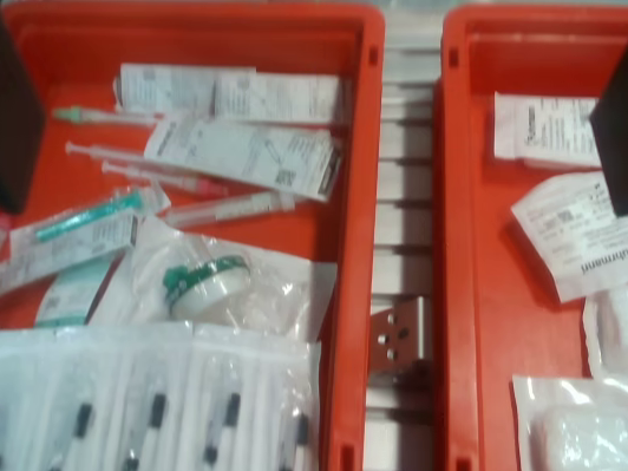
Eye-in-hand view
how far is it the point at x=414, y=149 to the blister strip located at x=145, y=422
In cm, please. 29.2
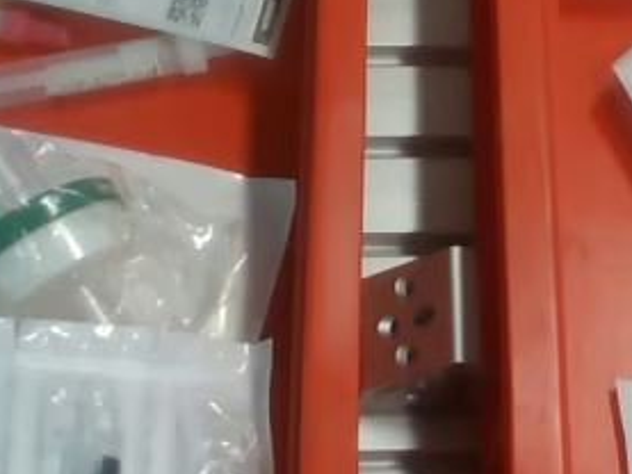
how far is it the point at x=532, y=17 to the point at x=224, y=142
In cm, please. 12.8
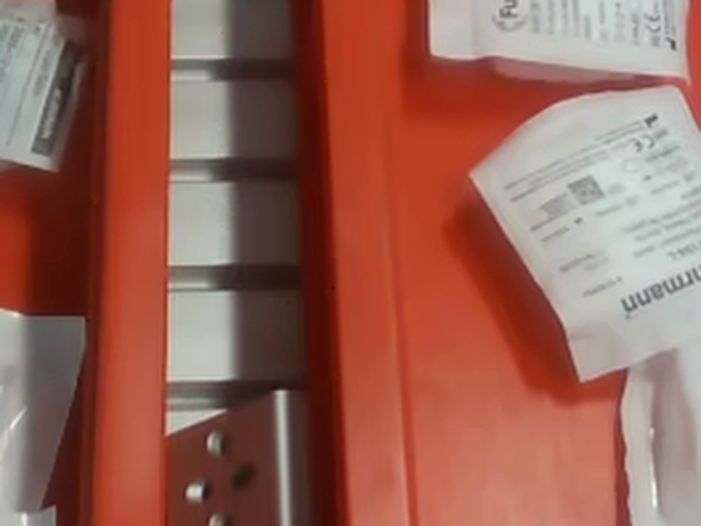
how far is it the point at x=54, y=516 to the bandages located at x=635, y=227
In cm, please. 18.7
